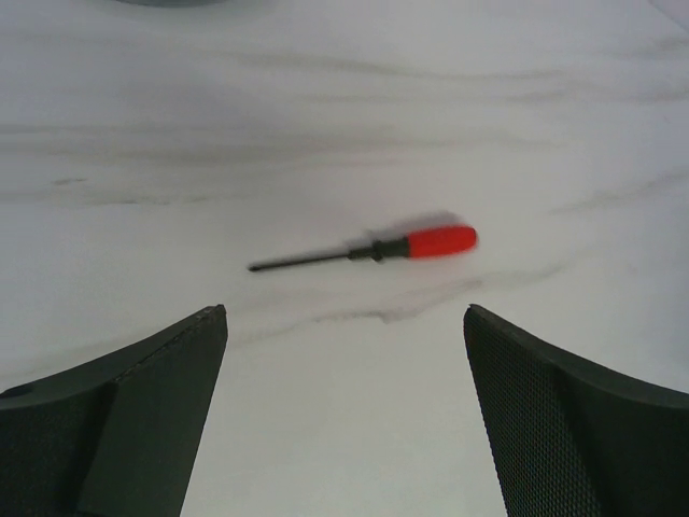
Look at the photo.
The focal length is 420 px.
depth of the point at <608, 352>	37 cm.
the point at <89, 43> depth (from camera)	25 cm.
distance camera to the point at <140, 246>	25 cm.
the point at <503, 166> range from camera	36 cm.
